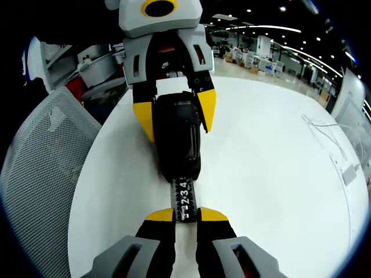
What's the distance to the case at (179, 136) from the camera position in mm? Digits only.
=> 109
For this image, determine the depth of the blade at (184, 200). [mm] Digits only.
=> 118
Please tell me the depth of the surface at (233, 52) as seen from the camera. [mm] Digits only.
=> 3481
The surface at (99, 200) vs the surface at (272, 78), which is nearer the lens?
=> surface at (99, 200)
does the surface at (124, 134) sit further than 100 mm away from the lens
=> Yep
Say how far the blade at (184, 200) is from the case at (179, 136). [mm] Digits only.
=> 66
